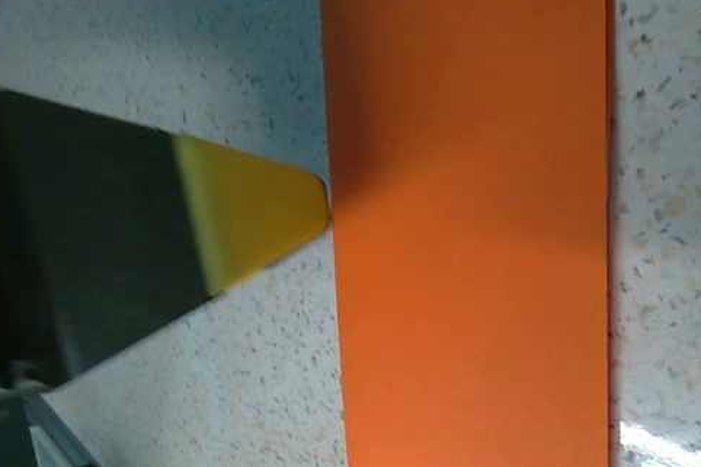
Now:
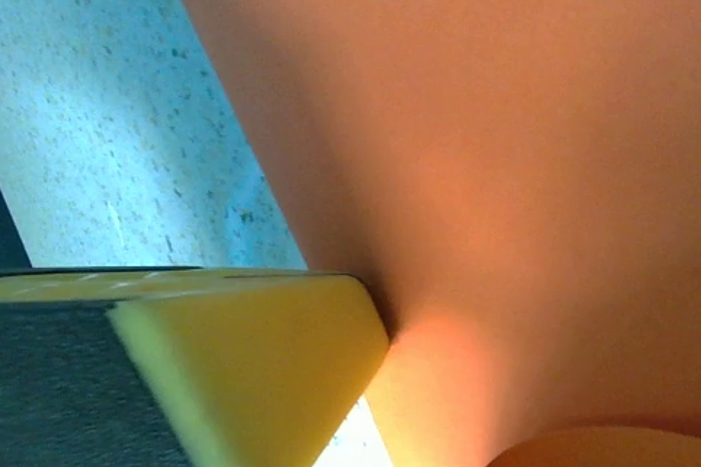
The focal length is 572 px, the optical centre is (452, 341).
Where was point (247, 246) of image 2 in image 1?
[252, 99]
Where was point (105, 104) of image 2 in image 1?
[153, 20]
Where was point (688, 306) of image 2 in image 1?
[455, 63]
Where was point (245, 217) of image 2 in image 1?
[254, 79]
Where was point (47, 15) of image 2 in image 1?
out of view
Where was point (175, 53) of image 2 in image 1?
out of view
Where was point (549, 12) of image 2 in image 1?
out of view
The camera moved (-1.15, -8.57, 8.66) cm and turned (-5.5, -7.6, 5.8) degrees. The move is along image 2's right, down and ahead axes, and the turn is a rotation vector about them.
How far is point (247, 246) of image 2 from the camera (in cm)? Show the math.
Same point in image 1: (252, 99)
Lens distortion: small
Without the rotation = (252, 99) rotated by (5.5, 7.6, -5.8) degrees = (301, 61)
Disparity in y = 61 − 246 = -185 px
Pixels from centre = 61 − 341 = -280 px
Depth = (focal length × move down − pixels from centre × move ahead) / disparity = (572 × (-8.57) − (-280) × 8.66) / (-185) = (-4902.04 − (-2424.8)) / (-185) = -2477.24 / (-185) = 13.4 cm
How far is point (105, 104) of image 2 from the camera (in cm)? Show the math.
Same point in image 1: (153, 20)
Lens distortion: small
Without the rotation = (153, 20) rotated by (5.5, 7.6, -5.8) degrees = (198, -4)
Disparity in y = -4 − 104 = -108 px
Pixels from centre = -4 − 341 = -345 px
Depth = (focal length × move down − pixels from centre × move ahead) / disparity = (572 × (-8.57) − (-345) × 8.66) / (-108) = (-4902.04 − (-2987.7)) / (-108) = -1914.34 / (-108) = 17.7 cm
